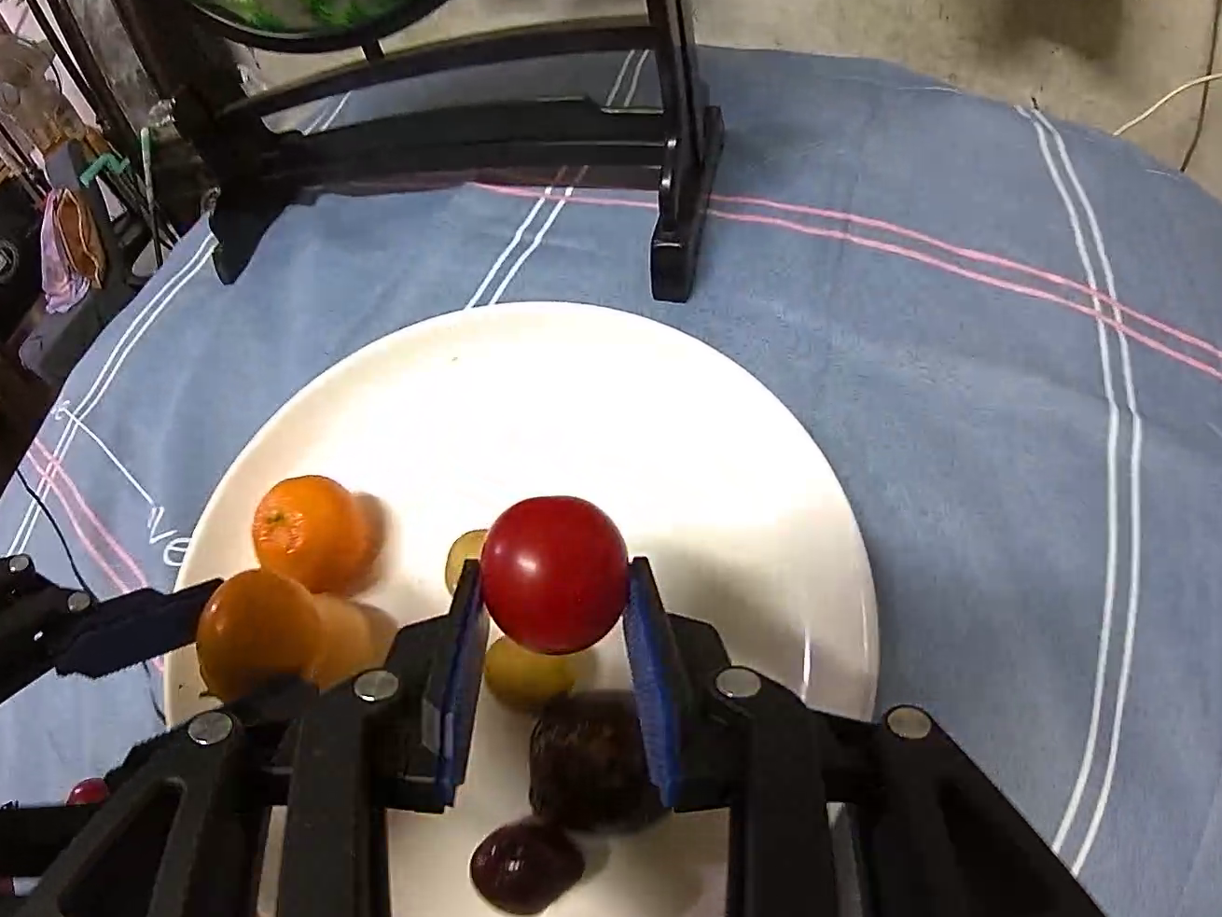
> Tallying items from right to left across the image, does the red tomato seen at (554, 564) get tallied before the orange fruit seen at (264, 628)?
yes
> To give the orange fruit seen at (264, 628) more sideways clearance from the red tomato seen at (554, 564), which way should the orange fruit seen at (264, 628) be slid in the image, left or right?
left
